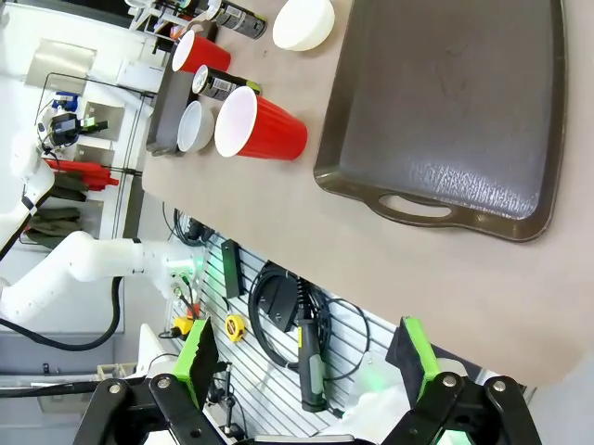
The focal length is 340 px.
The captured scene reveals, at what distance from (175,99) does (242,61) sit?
0.332 m

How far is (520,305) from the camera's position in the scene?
25.9 cm

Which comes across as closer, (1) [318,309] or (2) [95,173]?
(1) [318,309]

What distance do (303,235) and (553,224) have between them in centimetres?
32.0

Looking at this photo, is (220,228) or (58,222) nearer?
(220,228)

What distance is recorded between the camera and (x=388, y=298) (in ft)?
1.204

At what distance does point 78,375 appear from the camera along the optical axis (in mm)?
4088

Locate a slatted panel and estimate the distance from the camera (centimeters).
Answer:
(267, 382), 73.1 centimeters

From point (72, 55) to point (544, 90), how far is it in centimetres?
409.6

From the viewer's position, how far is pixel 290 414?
66.7 cm

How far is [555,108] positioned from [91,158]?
4.254 metres

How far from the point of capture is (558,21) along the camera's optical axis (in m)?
0.219

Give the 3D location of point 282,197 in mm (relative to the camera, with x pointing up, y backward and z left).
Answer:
(49, -512, 29)

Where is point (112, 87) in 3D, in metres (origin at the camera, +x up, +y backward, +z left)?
(1.642, -3.223, 2.175)

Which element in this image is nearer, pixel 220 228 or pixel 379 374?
pixel 379 374

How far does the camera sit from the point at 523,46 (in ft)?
0.831

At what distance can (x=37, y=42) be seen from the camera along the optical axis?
2372 millimetres

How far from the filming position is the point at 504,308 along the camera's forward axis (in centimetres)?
27.1
